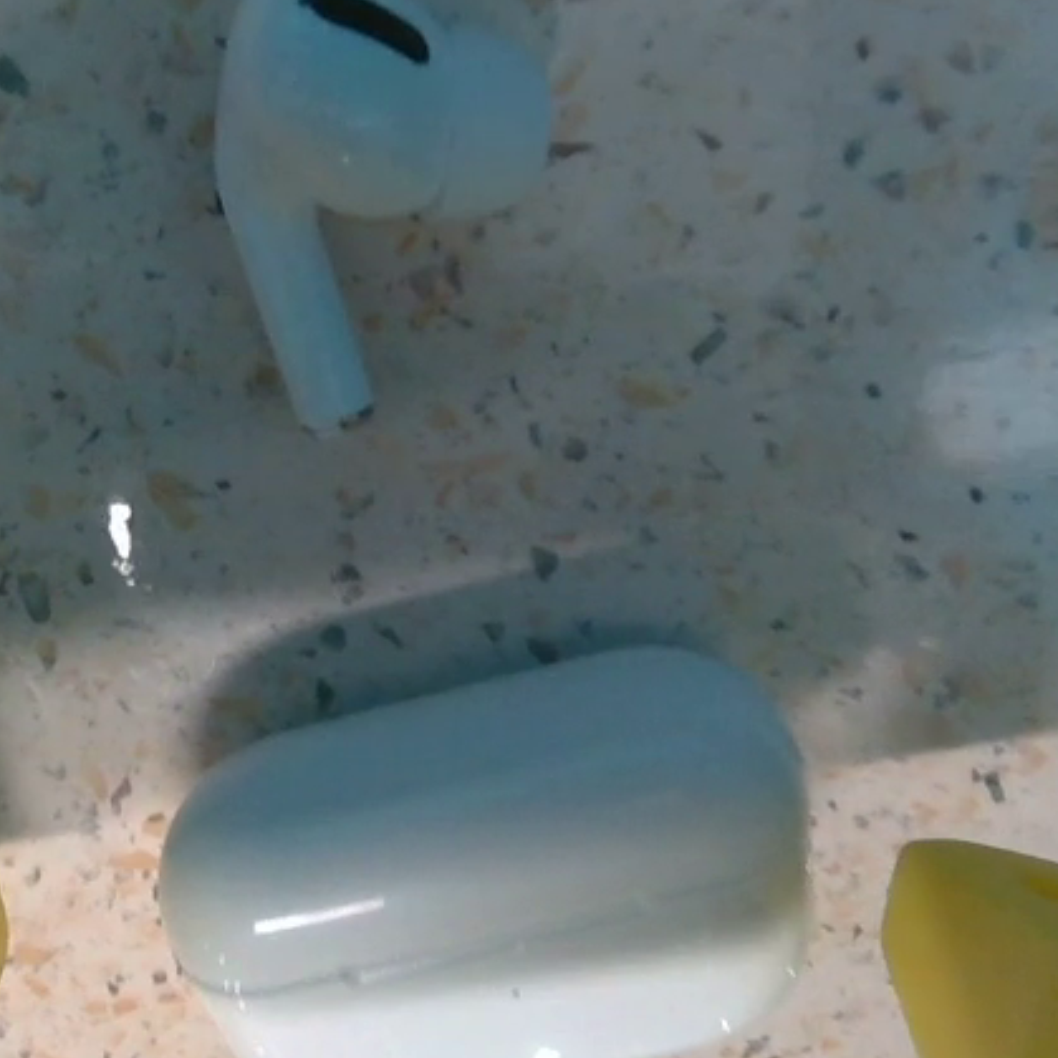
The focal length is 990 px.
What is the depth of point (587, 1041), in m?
0.091
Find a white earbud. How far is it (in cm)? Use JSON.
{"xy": [349, 150], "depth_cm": 6.3}
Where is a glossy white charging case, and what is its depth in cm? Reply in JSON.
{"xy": [488, 882], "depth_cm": 8.5}
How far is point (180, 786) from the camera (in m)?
0.099
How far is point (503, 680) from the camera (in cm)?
9.1
